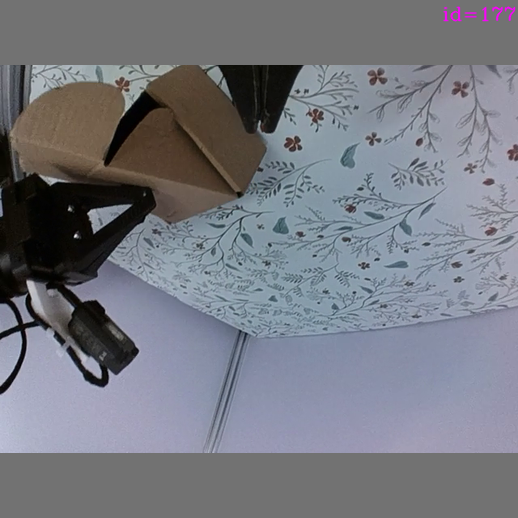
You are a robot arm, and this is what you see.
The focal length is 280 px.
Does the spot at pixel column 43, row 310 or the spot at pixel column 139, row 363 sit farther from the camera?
Of the spot at pixel column 43, row 310 and the spot at pixel column 139, row 363, the more remote from the camera is the spot at pixel column 139, row 363.

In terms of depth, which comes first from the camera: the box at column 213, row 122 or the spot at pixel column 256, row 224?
Of the box at column 213, row 122 and the spot at pixel column 256, row 224, the lower depth value goes to the box at column 213, row 122.

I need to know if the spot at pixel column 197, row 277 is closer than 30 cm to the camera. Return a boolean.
false

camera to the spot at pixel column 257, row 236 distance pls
From the viewpoint of this photo, the spot at pixel column 257, row 236 is 35.9 cm away.

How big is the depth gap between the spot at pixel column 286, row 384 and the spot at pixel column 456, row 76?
The depth of the spot at pixel column 286, row 384 exceeds that of the spot at pixel column 456, row 76 by 52.1 cm.

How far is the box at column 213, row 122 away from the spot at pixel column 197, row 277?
From the box at column 213, row 122 to the spot at pixel column 197, row 277 it is 38.3 cm.

